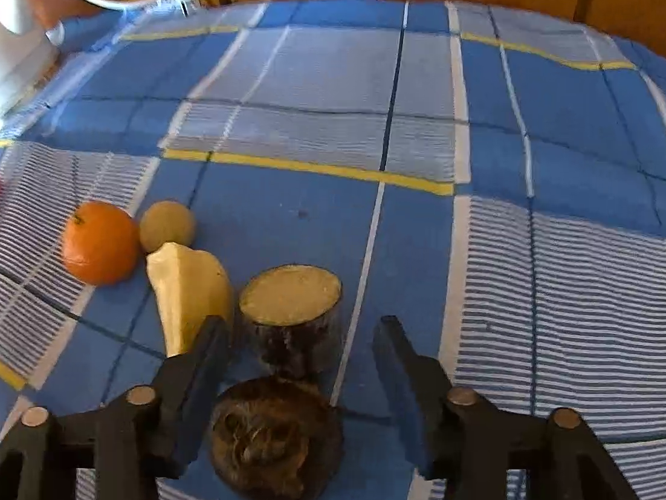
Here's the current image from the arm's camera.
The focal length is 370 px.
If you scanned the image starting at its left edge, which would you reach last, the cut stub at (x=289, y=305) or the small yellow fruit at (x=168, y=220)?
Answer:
The cut stub.
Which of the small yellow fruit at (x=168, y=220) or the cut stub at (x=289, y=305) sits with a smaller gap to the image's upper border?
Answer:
The small yellow fruit.
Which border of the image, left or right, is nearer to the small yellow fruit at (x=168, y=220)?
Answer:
Left.
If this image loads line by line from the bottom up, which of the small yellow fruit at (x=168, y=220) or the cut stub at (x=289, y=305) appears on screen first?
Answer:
The cut stub.
